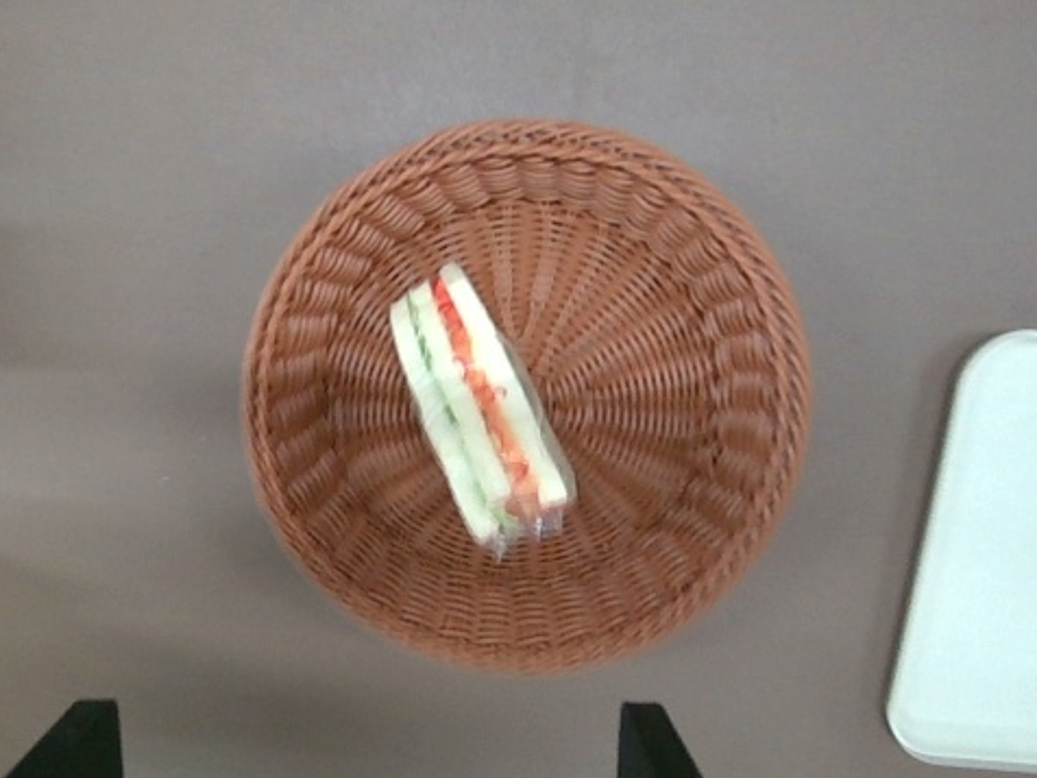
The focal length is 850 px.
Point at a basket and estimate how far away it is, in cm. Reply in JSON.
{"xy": [693, 345], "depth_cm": 46.7}
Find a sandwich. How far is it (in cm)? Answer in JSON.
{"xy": [482, 410], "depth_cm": 39.5}
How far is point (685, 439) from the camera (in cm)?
47.9
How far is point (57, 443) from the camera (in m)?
0.52
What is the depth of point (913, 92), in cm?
44.0
